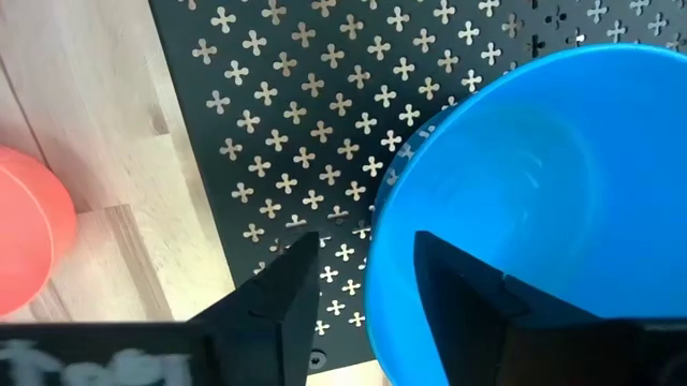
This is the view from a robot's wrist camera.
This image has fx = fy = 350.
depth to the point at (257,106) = 4.7 in.
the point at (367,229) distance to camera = 5.4 in.
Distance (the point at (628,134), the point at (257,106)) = 4.9 in.
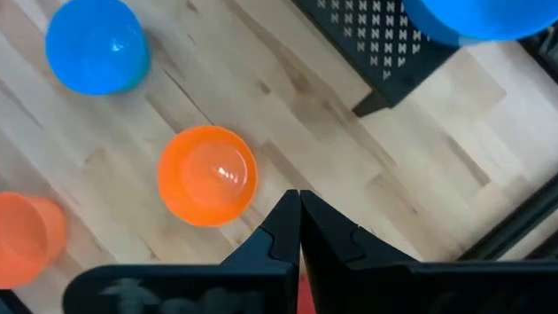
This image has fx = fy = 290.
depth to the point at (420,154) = 14.6 in.
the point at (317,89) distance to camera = 14.8 in.
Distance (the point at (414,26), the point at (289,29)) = 7.1 in.
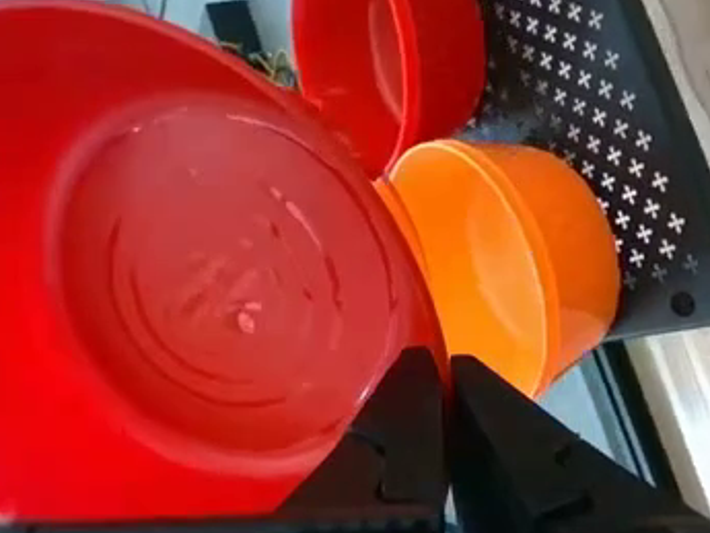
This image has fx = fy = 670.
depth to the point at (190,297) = 5.9 in.
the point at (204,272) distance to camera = 5.8 in.
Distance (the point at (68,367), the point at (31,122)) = 2.2 in.
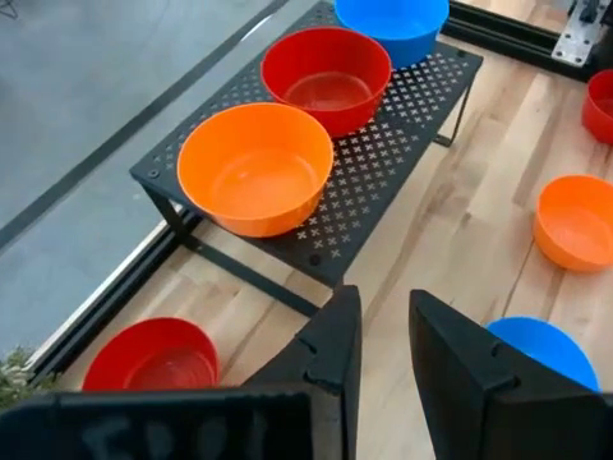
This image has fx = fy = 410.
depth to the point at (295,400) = 1.4 in.
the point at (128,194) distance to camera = 64.9 in.
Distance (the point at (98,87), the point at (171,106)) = 15.2 in.
